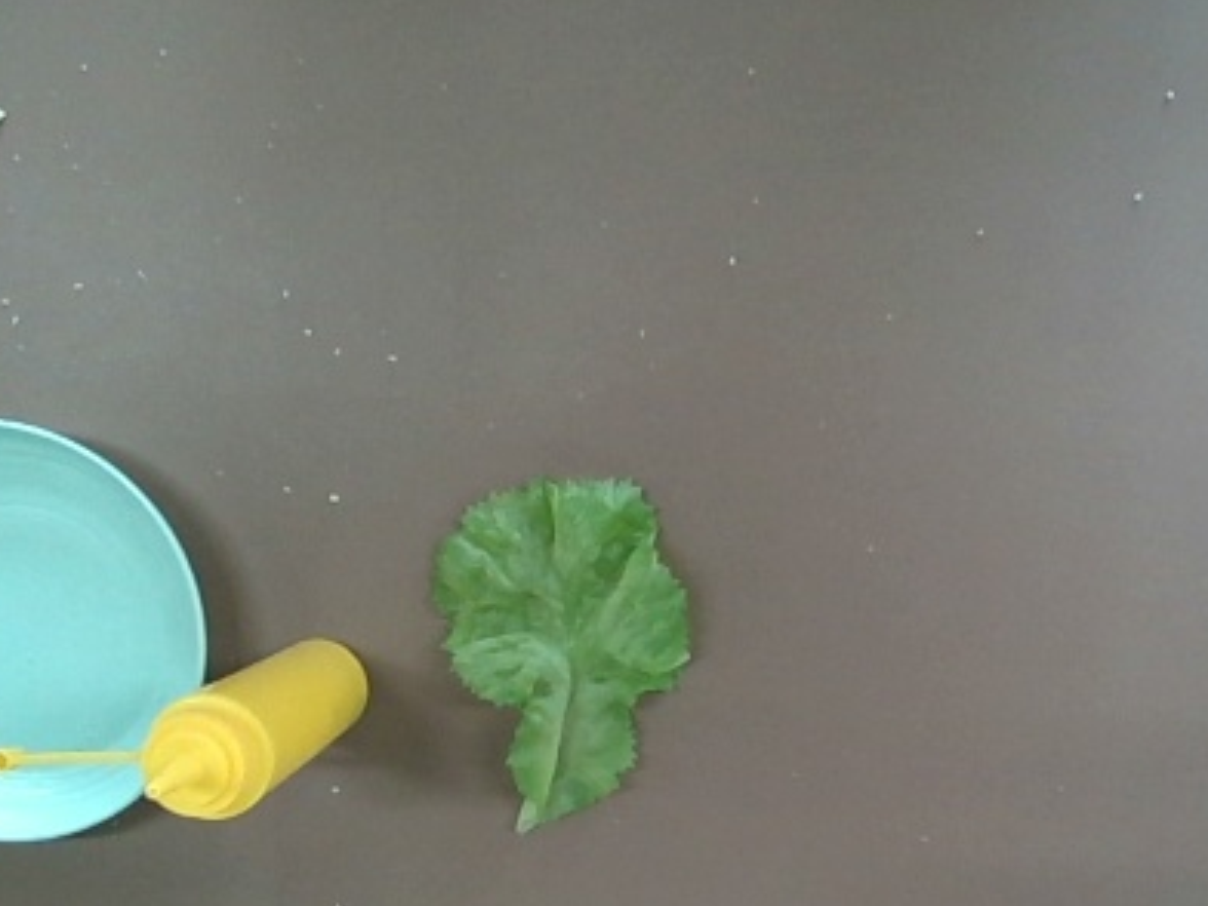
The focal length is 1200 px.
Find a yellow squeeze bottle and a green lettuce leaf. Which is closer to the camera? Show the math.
Yellow squeeze bottle: pixel (223, 744), depth ≈ 42.7 cm
Green lettuce leaf: pixel (559, 599), depth ≈ 55.7 cm
Comparison: 42.7 < 55.7
Closer to the camera: yellow squeeze bottle
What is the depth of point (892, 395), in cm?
55.2
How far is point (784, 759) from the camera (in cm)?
57.8
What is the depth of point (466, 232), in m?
0.544
